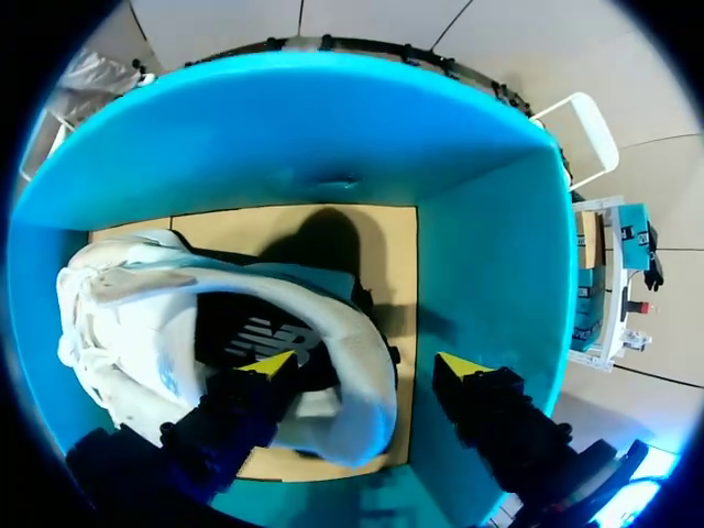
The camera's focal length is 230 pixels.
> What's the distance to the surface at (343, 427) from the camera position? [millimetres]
Approximately 67 millimetres
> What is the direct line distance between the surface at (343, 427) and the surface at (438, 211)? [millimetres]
Approximately 146 millimetres
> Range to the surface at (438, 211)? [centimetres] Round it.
Approximately 16 centimetres
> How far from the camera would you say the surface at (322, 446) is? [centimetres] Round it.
Approximately 7 centimetres
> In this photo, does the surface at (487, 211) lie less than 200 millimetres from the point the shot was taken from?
Yes
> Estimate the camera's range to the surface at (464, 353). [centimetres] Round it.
Approximately 13 centimetres
